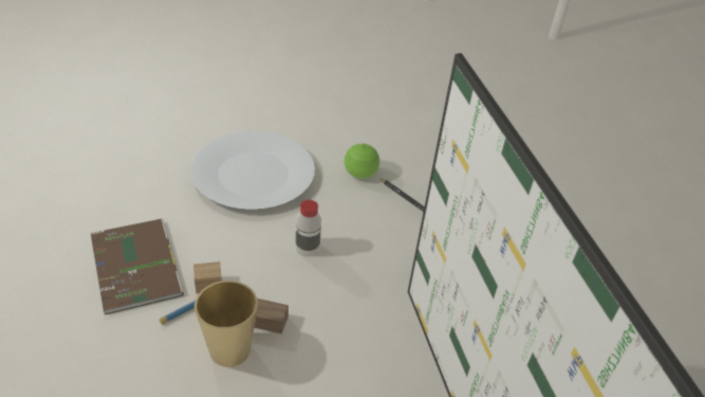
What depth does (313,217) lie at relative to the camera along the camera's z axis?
1.10 meters

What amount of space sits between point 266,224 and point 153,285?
0.761 ft

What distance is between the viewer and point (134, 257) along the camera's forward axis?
110.0 centimetres

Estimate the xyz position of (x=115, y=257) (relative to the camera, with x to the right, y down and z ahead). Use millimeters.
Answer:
(-391, 98, 1097)

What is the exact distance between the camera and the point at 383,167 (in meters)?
1.34

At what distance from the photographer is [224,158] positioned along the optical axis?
132.0 centimetres

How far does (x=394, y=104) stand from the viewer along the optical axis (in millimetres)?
1521

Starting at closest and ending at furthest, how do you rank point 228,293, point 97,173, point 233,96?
point 228,293 → point 97,173 → point 233,96

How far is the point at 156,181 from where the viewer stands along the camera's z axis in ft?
4.14

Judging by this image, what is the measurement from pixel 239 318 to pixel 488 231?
474 millimetres

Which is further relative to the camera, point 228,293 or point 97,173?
point 97,173

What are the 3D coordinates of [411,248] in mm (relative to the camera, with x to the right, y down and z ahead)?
(105, 88, 1180)

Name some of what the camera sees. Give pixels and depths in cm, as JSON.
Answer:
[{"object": "cup", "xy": [227, 312], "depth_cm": 98.3}, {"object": "plate", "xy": [252, 169], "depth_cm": 130.2}, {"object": "block", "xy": [206, 274], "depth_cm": 105.0}, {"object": "book", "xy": [135, 266], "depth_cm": 108.6}]

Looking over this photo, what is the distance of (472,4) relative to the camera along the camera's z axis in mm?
1940

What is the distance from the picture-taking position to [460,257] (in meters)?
0.73

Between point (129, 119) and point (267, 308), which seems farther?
point (129, 119)

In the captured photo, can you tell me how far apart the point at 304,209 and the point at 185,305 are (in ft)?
0.80

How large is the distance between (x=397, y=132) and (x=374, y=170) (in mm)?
183
